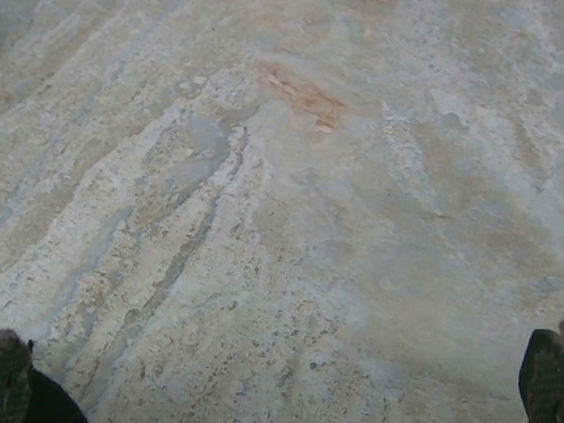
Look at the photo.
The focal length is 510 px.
pixel (379, 283) depth from viewpoint: 6.5in.
pixel (123, 244) distance from lens: 6.8in.
extra camera distance pixel (372, 201) compared to pixel (133, 376): 1.6in.
3D dist pixel (123, 244) to pixel (133, 376): 1.8in.
d(pixel (94, 153), pixel (67, 132)): 0.8in.
depth of pixel (94, 153): 8.0in.
pixel (67, 132) range from camera: 8.3in.
pixel (327, 328) camera distance: 6.1in.
